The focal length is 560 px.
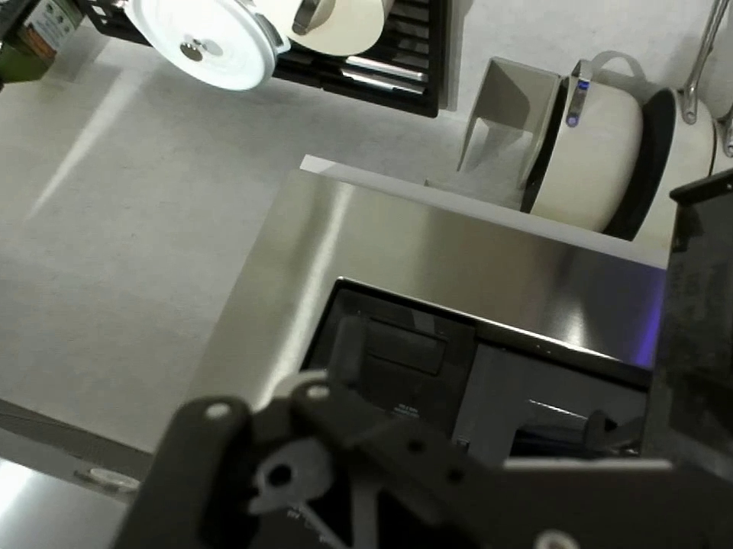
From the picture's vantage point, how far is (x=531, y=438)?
1.238ft

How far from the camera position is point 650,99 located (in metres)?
0.90

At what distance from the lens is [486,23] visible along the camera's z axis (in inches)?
34.94

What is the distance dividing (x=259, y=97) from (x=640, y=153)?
0.78 metres

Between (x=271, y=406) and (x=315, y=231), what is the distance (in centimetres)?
30.1

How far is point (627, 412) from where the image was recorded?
1.230ft

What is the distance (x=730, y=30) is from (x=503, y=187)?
43.5 cm

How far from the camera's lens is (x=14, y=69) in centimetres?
116.5

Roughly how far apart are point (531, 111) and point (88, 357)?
91.3 cm

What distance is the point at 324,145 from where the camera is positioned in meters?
1.15

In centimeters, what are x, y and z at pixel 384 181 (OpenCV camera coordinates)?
(1.5, -7.7, 46.3)

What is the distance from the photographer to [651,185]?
2.464 ft

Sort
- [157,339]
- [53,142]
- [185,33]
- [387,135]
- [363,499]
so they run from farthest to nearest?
[53,142] → [387,135] → [157,339] → [185,33] → [363,499]

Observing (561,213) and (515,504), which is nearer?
(515,504)

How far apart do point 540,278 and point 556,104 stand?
0.60 metres

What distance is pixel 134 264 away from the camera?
1091mm

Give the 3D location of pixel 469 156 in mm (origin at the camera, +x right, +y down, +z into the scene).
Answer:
(206, -235, 1100)

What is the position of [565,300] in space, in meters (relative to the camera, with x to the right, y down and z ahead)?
(0.139, 0.018, 0.381)

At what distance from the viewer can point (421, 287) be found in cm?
39.3

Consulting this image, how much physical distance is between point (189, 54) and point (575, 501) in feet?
3.26

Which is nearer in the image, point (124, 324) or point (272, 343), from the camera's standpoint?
point (272, 343)

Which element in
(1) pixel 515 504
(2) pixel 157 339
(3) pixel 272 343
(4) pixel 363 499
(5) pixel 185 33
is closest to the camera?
(1) pixel 515 504

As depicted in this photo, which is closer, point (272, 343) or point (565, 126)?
point (272, 343)
